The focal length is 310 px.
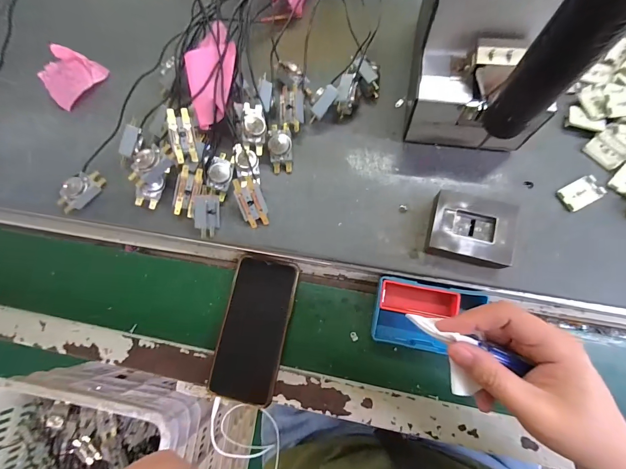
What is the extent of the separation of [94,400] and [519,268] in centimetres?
64.4

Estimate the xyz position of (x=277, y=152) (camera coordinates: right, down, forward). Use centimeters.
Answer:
(-4.3, -9.8, 37.1)

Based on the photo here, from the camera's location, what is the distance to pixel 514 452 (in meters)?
0.32

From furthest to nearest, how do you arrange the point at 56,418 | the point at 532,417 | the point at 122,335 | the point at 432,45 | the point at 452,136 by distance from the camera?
the point at 56,418, the point at 122,335, the point at 452,136, the point at 432,45, the point at 532,417

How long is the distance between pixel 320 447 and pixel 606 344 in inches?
14.17

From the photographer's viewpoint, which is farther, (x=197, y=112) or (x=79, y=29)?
(x=79, y=29)

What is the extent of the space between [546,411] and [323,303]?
22.6 cm

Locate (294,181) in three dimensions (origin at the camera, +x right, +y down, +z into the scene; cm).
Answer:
(-2.2, -6.5, 38.1)

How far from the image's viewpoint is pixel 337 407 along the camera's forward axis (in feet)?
1.13

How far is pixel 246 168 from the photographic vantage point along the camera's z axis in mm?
367

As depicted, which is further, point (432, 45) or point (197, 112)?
point (197, 112)

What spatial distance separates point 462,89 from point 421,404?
327 millimetres

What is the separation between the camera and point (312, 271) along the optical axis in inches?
14.98

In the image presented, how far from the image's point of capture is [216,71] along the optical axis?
1.201ft

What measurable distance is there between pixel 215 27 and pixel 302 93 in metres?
0.13

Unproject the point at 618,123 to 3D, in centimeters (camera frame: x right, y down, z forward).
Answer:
(33.6, -12.2, 34.0)

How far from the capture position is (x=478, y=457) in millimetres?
389

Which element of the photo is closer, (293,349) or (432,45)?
(432,45)

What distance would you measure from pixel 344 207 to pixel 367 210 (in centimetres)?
2.7

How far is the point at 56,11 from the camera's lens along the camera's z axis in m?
0.49

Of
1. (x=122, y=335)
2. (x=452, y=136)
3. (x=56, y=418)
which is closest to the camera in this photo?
(x=452, y=136)

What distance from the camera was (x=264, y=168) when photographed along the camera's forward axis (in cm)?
38.3

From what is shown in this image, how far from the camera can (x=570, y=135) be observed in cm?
34.9
